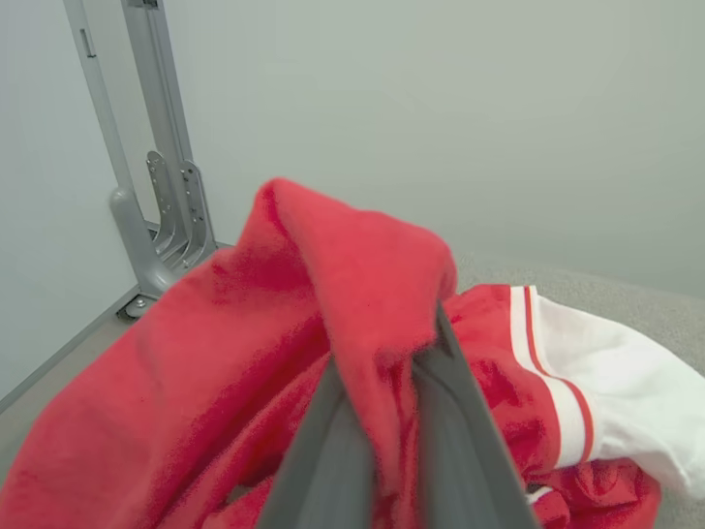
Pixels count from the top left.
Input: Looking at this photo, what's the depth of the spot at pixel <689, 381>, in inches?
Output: It's about 7.7 inches away.
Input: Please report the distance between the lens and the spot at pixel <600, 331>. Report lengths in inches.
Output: Looks like 8.8 inches.
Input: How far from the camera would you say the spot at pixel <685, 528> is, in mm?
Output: Roughly 193 millimeters from the viewpoint.
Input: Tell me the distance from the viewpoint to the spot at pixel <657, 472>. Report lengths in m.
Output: I'd estimate 0.168 meters.
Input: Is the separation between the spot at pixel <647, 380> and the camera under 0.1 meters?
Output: no
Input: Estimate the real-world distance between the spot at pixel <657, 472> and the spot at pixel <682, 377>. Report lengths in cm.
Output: Approximately 5.1 centimeters.
